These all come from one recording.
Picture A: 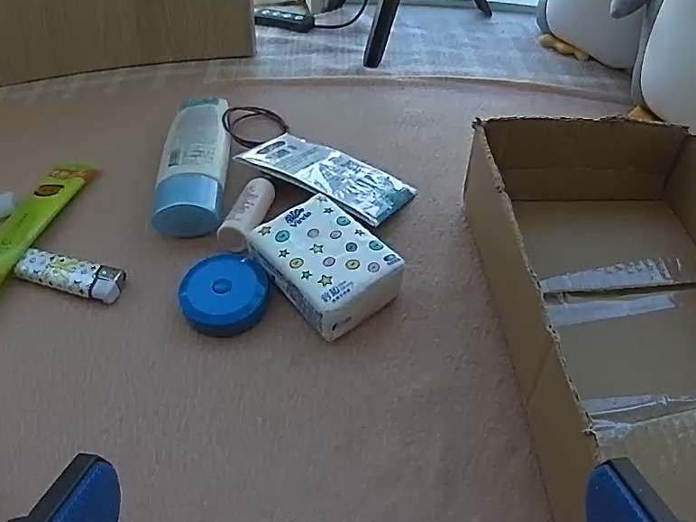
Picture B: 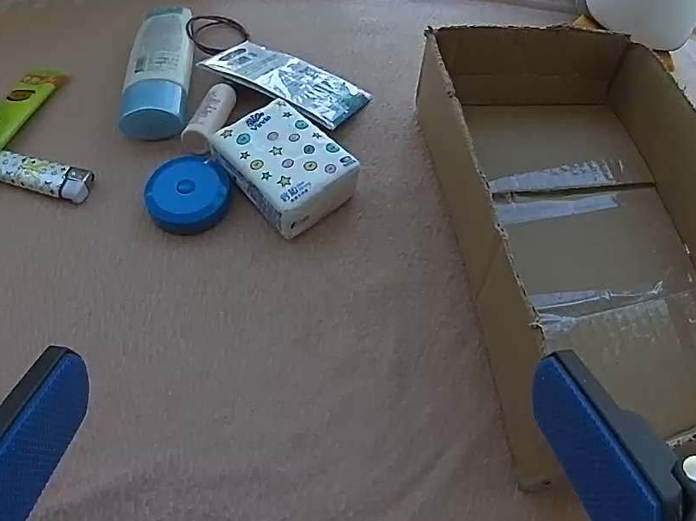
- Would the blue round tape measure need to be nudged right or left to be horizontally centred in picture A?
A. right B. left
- A
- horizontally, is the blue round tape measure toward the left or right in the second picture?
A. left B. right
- A
